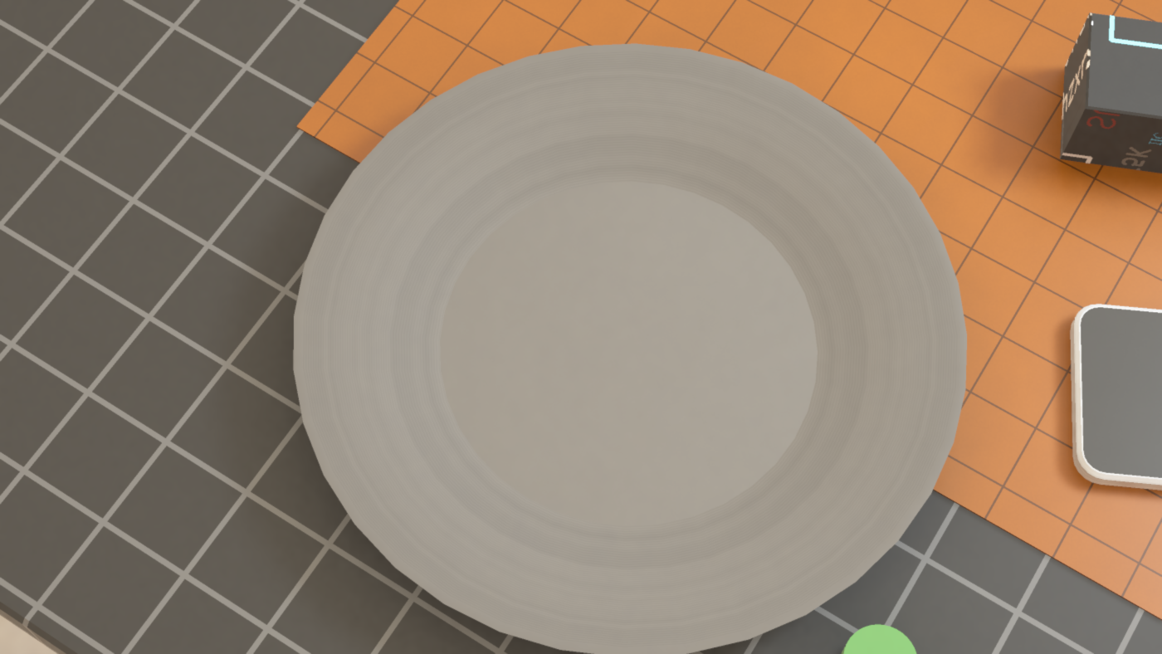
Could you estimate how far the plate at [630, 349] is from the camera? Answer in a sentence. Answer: The camera is separated from the plate at [630, 349] by 648 mm.
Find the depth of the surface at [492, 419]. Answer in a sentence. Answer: The image puts the surface at [492, 419] at a depth of 636 mm.
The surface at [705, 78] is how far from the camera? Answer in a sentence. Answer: The surface at [705, 78] has a depth from the camera of 680 mm.
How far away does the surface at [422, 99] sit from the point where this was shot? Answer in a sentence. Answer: In this image, the depth of the surface at [422, 99] is roughly 697 mm.
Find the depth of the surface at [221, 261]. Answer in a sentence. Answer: The surface at [221, 261] lies at roughly 667 mm from the camera.
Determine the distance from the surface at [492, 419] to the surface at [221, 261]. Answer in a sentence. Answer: From the surface at [492, 419] to the surface at [221, 261] it is 123 mm.
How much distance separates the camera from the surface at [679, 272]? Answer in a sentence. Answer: Along the camera's viewing axis, the surface at [679, 272] is 661 mm out.
